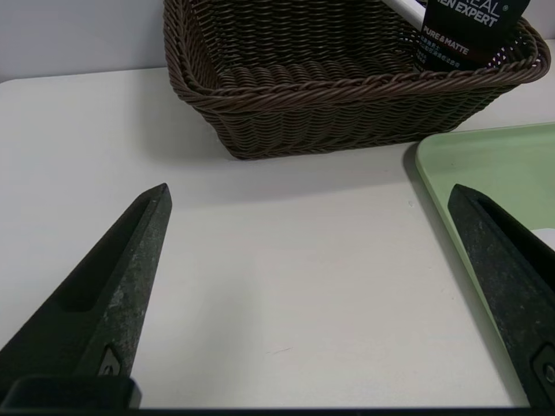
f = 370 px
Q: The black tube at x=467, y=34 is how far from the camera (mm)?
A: 287
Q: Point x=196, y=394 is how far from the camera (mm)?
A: 234
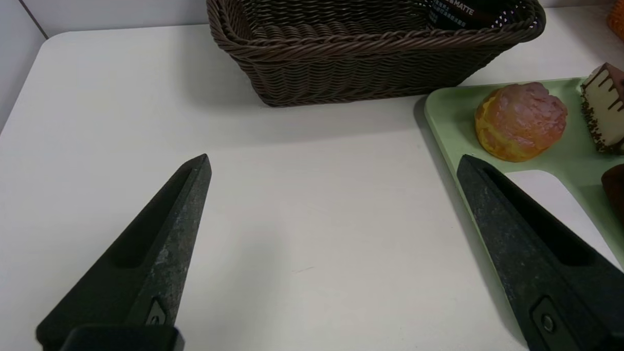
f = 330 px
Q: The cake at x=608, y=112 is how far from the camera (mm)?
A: 330
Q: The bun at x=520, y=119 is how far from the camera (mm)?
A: 293
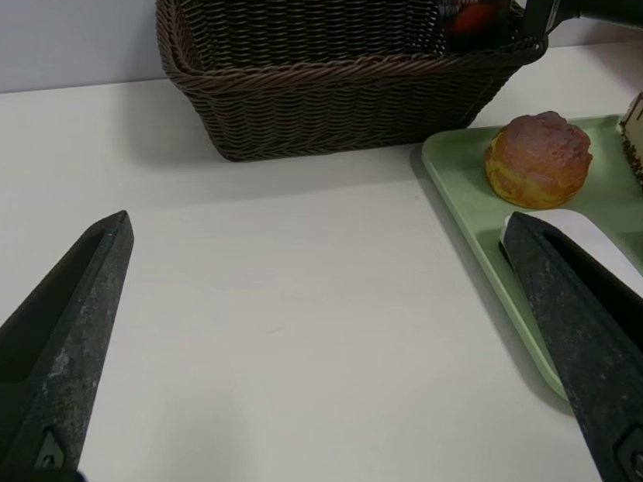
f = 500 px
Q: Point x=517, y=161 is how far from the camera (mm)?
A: 382
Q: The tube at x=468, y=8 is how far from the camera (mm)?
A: 376
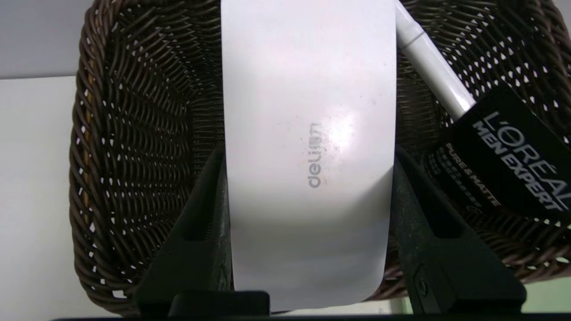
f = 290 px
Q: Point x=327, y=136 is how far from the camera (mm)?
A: 104
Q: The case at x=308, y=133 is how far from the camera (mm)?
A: 104
